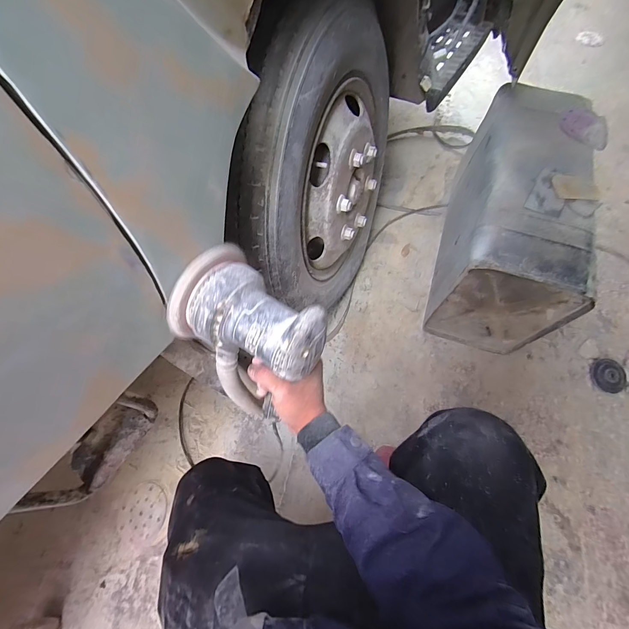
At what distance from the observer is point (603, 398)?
2.951 feet

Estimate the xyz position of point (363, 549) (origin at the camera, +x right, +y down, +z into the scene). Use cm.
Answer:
(5.3, 25.3, 35.2)

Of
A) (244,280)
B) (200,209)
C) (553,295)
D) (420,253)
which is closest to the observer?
(200,209)

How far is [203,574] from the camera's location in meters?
0.489

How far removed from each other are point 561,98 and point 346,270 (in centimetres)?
77.3

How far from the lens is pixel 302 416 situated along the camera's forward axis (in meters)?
0.420

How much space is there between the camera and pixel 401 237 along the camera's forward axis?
3.796ft

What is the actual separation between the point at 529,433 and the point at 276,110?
0.950 m

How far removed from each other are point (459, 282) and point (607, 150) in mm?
1248

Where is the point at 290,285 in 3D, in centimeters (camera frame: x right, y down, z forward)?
(-4.8, -5.7, 64.3)

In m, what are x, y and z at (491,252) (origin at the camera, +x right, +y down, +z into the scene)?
(0.367, -0.129, 0.677)

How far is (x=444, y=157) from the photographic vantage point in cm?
133.1

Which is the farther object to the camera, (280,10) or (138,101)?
(280,10)

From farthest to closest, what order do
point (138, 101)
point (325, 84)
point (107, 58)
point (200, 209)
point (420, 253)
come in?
point (420, 253) > point (325, 84) > point (200, 209) > point (138, 101) > point (107, 58)

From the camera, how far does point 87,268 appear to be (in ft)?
0.939

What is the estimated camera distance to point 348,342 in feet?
3.246

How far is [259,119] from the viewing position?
17.92 inches

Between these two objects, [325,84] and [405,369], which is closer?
[325,84]

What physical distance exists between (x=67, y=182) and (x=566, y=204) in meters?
0.918

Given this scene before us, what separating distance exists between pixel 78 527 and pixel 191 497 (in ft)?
1.886

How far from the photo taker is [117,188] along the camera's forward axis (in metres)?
0.271

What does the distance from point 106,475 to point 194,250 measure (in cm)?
43.4

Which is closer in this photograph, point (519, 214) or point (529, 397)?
point (519, 214)
